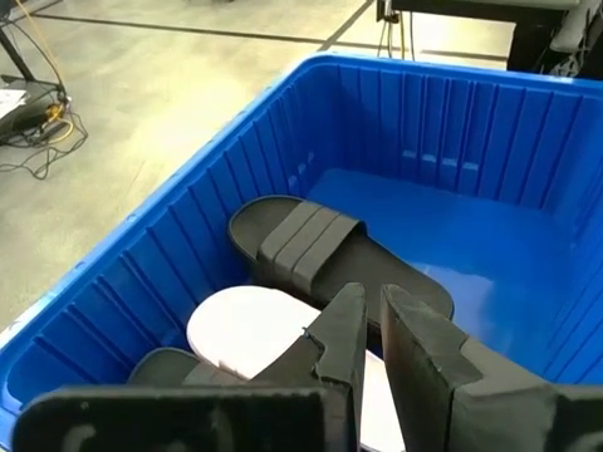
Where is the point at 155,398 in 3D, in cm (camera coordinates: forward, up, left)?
(3.5, -1.5, 1.2)

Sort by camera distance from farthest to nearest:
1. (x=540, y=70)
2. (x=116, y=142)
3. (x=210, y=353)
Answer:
(x=116, y=142) → (x=540, y=70) → (x=210, y=353)

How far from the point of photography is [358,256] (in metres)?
0.454

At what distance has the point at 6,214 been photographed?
2.096m

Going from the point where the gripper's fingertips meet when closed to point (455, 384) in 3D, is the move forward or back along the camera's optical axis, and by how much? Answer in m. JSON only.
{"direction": "back", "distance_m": 0.052}

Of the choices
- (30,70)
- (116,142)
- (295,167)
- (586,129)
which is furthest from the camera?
(30,70)

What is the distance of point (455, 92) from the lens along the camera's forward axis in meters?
0.521

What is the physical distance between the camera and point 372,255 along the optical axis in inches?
17.96

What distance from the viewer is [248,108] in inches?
20.10

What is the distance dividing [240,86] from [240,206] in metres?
2.356

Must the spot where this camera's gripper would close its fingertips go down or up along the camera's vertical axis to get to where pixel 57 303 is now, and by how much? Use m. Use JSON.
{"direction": "down", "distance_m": 0.043}

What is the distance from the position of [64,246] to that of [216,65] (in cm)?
168.2

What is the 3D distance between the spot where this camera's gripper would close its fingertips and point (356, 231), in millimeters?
365

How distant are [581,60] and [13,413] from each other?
0.697m

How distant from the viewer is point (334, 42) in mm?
2952

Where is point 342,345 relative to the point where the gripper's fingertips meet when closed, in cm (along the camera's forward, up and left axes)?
(-3.9, 0.0, 1.2)

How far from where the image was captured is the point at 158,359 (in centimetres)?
39.3

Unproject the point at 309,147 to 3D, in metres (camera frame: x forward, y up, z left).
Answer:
(0.641, 0.123, -0.014)

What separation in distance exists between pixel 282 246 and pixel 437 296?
6.87 inches

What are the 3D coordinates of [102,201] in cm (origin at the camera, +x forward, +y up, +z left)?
(206.2, 11.9, 96.4)

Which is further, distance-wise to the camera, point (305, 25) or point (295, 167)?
point (305, 25)

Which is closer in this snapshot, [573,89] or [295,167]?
[573,89]

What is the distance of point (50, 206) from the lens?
6.847 feet

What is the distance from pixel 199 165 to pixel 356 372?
1.358ft

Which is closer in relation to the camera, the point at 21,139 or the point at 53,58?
the point at 21,139

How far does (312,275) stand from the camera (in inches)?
16.47

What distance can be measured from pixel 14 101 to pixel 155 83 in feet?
2.744
